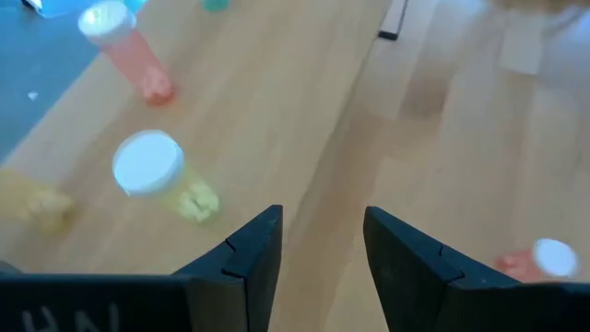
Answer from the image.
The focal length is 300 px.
In image coordinates, must the yellow bottle seen at (x=158, y=175) move up or down to reach the red bottle seen at (x=124, y=46)? Up
Is the tool center point of the end effector to the right of the yellow bottle seen at (x=158, y=175)? Yep
Which way along the left-right axis of the frame is the hand from the red bottle seen at (x=124, y=46)? Right
